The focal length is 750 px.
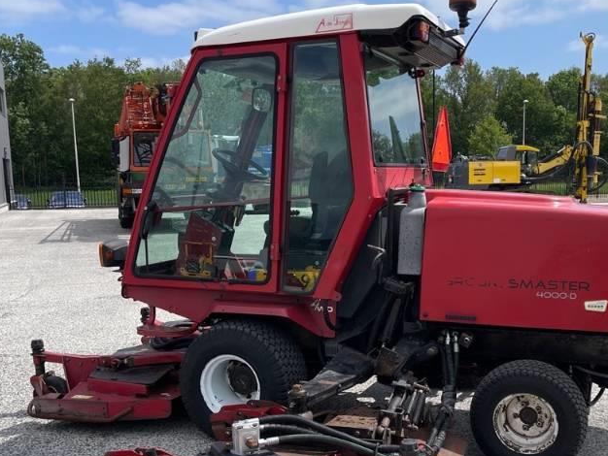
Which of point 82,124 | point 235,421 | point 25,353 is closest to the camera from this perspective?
point 235,421

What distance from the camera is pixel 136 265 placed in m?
4.70

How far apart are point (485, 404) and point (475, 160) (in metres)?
20.4

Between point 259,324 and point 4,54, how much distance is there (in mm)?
81038

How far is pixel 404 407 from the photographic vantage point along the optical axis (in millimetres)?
3659

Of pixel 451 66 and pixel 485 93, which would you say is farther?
pixel 485 93

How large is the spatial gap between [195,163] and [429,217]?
145 cm

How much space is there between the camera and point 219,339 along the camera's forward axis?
424cm

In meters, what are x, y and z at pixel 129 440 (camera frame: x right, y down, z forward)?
(-1.03, 1.26, 4.40)

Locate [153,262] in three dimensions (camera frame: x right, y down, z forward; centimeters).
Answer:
(-92, 21, 465)

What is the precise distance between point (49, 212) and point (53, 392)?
29096 millimetres

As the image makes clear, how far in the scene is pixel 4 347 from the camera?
6.92m

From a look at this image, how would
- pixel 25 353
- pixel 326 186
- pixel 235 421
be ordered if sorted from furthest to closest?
pixel 25 353, pixel 326 186, pixel 235 421

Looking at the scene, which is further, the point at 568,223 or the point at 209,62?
the point at 209,62

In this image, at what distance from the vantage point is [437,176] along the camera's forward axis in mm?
5522

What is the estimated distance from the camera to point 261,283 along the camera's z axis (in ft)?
14.2

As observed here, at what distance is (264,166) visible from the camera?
432 cm

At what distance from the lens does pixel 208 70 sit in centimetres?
445

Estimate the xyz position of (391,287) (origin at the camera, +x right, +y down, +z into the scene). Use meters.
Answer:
(0.47, 0.32, 3.99)

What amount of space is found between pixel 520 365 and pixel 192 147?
2.23 meters

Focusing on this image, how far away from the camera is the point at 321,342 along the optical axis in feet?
14.4

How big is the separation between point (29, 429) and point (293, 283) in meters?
1.95

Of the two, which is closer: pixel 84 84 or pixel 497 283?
pixel 497 283
